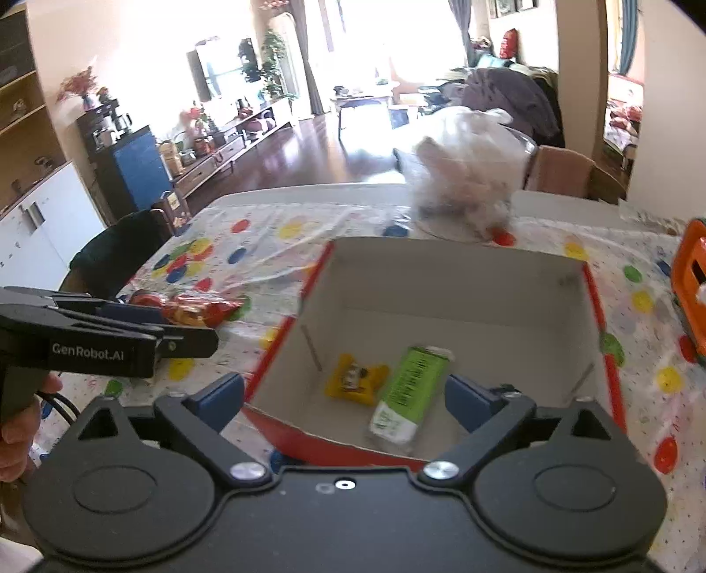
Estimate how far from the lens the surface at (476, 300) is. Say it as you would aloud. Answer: fourteen inches
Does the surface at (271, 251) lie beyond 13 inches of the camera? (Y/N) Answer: Y
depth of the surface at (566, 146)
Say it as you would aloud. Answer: sixty-two inches
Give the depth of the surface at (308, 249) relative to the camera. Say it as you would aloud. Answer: twenty-one inches
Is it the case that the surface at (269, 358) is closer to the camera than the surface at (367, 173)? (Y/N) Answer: Y
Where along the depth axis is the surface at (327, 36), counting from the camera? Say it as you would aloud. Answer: one hundred forty-one inches
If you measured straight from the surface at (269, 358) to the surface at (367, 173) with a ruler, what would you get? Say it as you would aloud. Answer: one hundred three inches
